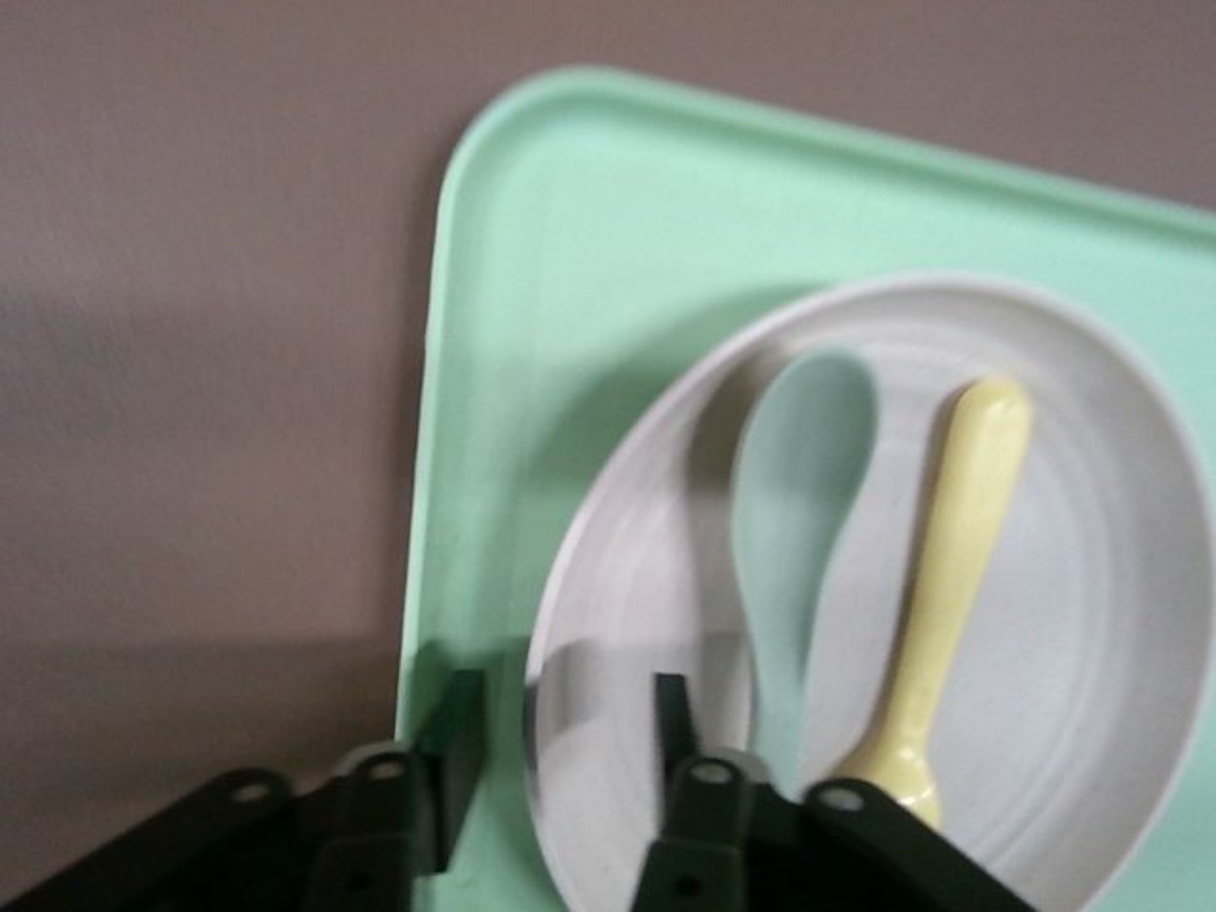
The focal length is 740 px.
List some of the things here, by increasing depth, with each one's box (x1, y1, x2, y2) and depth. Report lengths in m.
1. mint green tray: [399, 70, 1216, 912], 0.162 m
2. light blue spoon: [730, 350, 878, 798], 0.164 m
3. yellow spoon: [836, 378, 1034, 826], 0.188 m
4. white plate: [526, 276, 1212, 912], 0.217 m

